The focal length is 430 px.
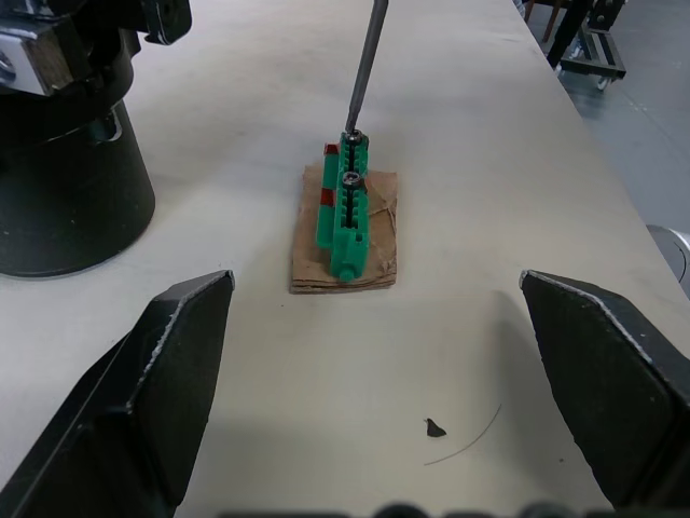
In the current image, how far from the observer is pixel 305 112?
16.1 cm

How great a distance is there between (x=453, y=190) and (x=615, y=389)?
0.264 ft

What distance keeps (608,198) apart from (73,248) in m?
0.159

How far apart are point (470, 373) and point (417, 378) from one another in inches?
0.49

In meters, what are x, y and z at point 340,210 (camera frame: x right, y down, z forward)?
(-0.001, -0.011, 0.108)

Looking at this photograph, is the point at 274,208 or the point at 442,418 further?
the point at 274,208

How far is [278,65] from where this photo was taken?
187 millimetres

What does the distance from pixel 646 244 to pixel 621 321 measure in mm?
74

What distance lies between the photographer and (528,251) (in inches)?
4.76

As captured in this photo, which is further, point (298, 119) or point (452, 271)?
point (298, 119)

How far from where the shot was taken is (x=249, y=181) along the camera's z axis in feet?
0.434

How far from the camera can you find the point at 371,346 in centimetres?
9.8

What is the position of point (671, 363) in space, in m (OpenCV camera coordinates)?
(0.048, 0.016, 0.062)

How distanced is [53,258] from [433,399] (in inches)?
3.73

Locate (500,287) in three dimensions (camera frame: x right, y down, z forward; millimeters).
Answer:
(41, 8, 112)

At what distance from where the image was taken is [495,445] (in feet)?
0.279

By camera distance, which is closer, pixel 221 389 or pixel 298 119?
pixel 221 389

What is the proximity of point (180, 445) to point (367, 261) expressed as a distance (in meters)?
0.061

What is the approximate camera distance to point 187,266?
111mm

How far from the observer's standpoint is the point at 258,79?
17.7cm

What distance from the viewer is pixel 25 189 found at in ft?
0.288
